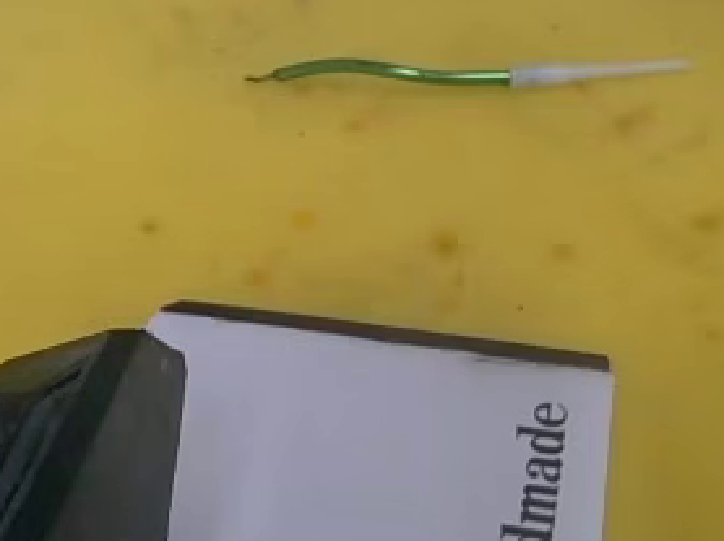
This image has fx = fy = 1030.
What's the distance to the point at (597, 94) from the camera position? 0.240 m
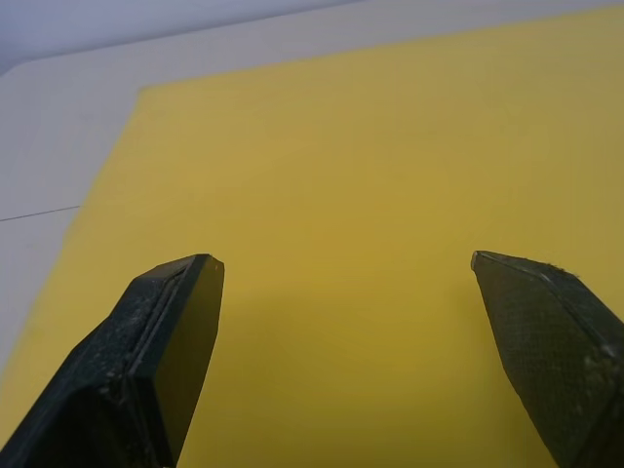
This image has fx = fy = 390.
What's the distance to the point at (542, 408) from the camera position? 0.069 m
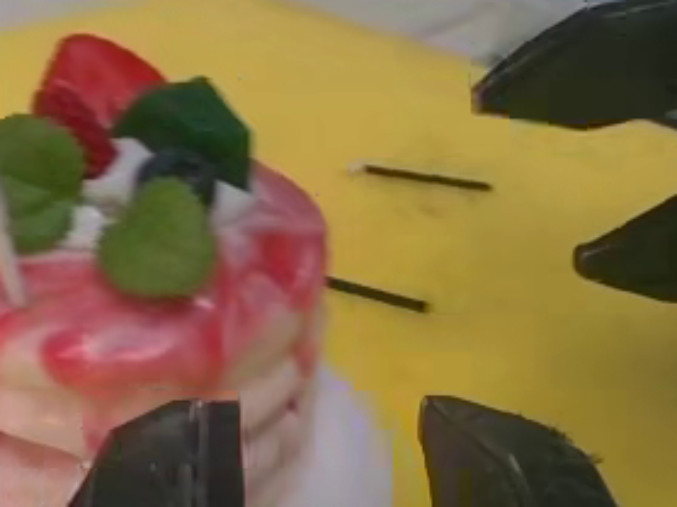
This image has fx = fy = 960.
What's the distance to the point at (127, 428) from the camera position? 0.081 m
